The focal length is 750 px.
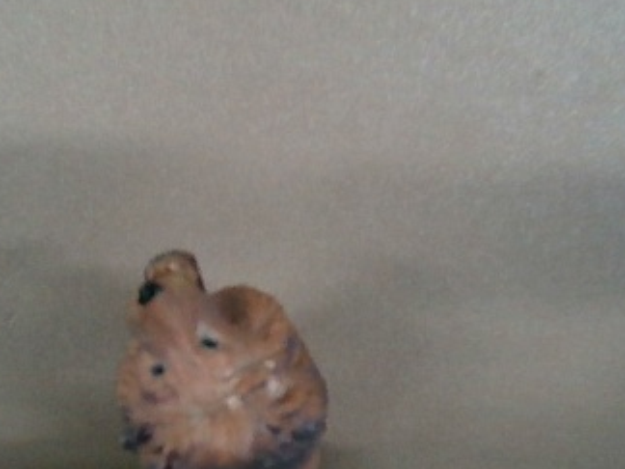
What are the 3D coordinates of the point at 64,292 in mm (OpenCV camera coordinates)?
(-55, 13, 165)

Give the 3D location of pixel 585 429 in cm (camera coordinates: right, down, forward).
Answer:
(6.5, 4.7, 17.9)

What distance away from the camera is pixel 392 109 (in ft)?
0.541

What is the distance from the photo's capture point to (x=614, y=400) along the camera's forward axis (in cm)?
17.9

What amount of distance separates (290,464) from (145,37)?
95 millimetres

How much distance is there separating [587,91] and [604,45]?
0.010m

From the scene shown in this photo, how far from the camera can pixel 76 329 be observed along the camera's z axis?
0.545 ft

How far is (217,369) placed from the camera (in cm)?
10.8

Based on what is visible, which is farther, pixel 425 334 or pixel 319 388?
pixel 425 334

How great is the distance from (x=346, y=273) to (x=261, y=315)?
0.189 ft

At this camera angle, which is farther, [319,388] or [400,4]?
[400,4]

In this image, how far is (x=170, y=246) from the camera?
0.165 m

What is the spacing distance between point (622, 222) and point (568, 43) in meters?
0.042

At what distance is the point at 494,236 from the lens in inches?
6.72

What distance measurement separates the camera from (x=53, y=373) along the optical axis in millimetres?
167

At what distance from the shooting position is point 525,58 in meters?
0.166

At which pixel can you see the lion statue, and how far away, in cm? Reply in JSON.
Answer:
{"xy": [224, 450], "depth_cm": 10.8}
